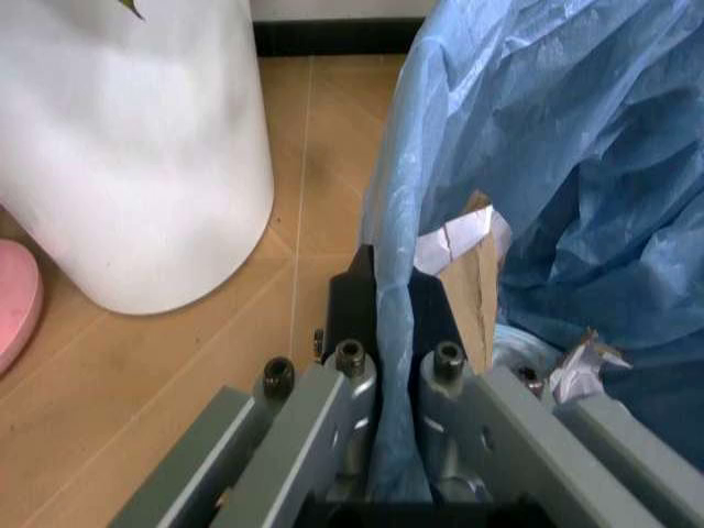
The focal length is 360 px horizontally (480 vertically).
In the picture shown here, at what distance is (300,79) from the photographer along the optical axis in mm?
764

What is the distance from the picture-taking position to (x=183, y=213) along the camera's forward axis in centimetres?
43.3

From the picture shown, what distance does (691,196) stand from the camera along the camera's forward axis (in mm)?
174

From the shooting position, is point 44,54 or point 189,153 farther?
point 189,153

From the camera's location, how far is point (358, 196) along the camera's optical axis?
621 mm

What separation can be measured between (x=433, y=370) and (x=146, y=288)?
1.599ft

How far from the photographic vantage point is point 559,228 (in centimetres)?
21.8

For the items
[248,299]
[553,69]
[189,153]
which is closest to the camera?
[553,69]

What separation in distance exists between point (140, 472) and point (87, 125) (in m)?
0.296

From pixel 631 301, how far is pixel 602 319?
20 mm

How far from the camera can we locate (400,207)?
10.5 centimetres

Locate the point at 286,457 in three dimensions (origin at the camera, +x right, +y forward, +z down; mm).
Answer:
(-12, 68, 27)

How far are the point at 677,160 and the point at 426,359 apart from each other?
16.8cm

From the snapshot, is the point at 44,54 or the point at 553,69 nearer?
the point at 553,69

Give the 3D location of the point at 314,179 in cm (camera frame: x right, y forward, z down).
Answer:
(-6.2, 63.8, -11.7)

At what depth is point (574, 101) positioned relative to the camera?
16.9cm

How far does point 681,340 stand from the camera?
187 millimetres

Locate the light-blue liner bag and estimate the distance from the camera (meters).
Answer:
[549,153], 0.182 meters
